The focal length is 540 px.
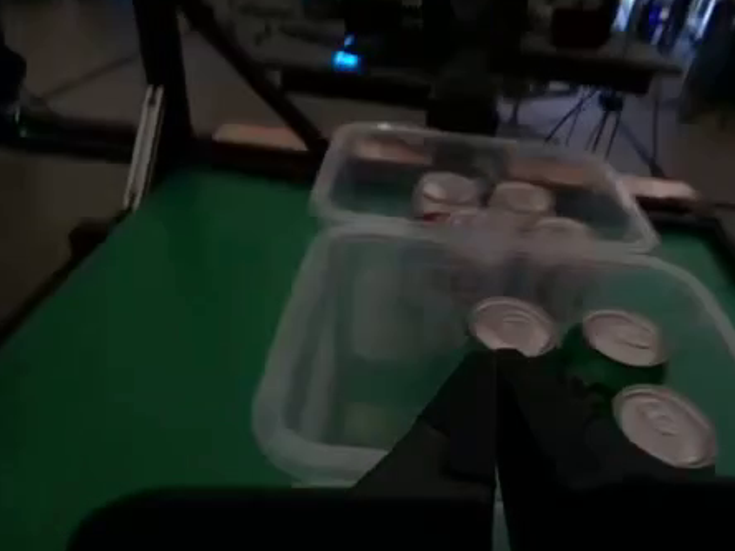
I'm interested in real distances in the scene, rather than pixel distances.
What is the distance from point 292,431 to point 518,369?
15.7 centimetres

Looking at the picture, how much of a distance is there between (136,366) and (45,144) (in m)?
0.477

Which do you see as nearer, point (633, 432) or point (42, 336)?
point (633, 432)

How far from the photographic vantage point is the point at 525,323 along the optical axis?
325 millimetres

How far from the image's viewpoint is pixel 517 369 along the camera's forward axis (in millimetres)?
91

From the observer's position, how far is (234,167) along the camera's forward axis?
0.746m

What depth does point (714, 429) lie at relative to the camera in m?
0.273

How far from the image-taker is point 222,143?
753mm

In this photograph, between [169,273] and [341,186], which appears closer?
[341,186]

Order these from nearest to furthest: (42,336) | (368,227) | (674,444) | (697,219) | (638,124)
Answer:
(674,444) < (368,227) < (42,336) < (697,219) < (638,124)

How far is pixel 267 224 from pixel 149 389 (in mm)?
257

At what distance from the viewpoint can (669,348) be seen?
32.2 cm

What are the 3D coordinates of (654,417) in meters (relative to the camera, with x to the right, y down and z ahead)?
(0.146, 0.073, 0.260)

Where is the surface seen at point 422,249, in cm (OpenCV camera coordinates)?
(3.9, -1.8, 36.9)

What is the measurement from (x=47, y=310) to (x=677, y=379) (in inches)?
19.52

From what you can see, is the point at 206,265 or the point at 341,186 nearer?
the point at 341,186

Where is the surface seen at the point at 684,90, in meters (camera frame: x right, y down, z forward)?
(2.802, -1.643, 4.497)

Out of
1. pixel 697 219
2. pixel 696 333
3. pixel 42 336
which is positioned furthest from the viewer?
pixel 697 219

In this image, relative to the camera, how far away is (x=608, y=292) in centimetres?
35.6

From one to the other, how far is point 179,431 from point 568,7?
1.320 feet

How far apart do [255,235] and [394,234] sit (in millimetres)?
280

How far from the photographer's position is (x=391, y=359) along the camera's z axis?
430mm

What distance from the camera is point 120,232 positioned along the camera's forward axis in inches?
23.57
